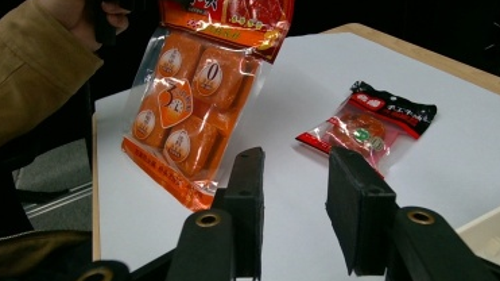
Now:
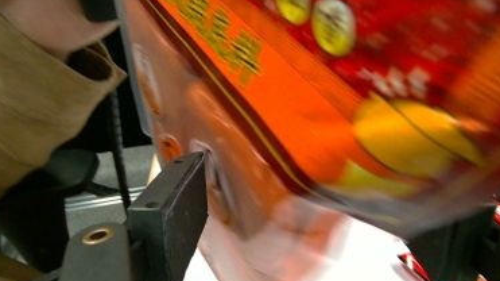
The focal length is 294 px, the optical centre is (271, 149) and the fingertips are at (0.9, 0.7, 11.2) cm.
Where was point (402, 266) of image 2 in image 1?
[299, 145]
